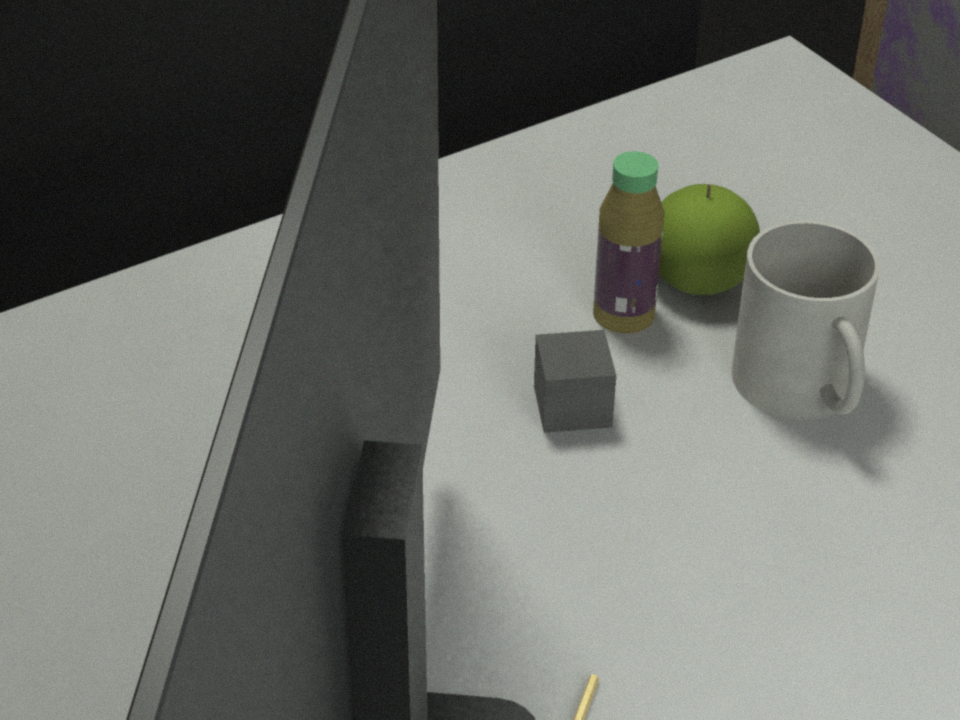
| the surface at <893, 264> observed depth | 130 cm |
| the cube located at <574, 381> observed depth | 113 cm |
| the bottle located at <629, 246> observed depth | 119 cm |
